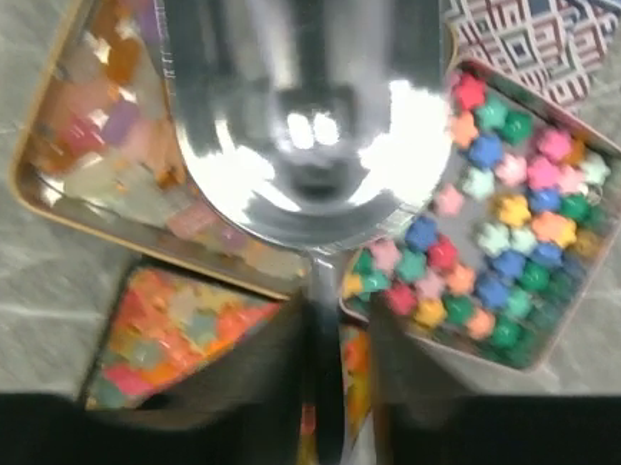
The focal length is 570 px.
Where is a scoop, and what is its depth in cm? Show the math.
Position in the image: (305, 87)
Edge pixels: (199, 187), (441, 173)
Span in pixels = sqrt((441 - 199)^2 + (187 - 173)^2) = 242 px
Physical span: about 5.4 cm
Depth = focal length * physical span / span in pixels = 570 * 5.4 / 242 = 12.7 cm
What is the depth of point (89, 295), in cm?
34.3
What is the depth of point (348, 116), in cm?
13.1
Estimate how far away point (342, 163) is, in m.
0.131
